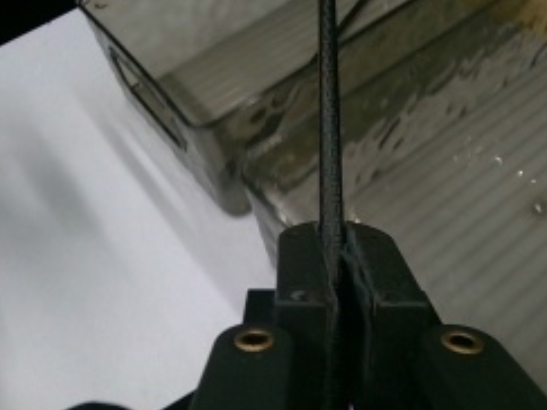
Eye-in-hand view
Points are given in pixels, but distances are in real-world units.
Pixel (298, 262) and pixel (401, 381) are 2.7 centimetres apart.
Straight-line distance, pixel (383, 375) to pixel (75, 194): 28.7 centimetres.
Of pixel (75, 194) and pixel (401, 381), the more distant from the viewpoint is pixel (75, 194).
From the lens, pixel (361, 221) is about 27.1 centimetres away.
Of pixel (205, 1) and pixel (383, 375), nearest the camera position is pixel (383, 375).
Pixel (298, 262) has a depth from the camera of 8.8 centimetres.
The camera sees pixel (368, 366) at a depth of 7.4 centimetres.
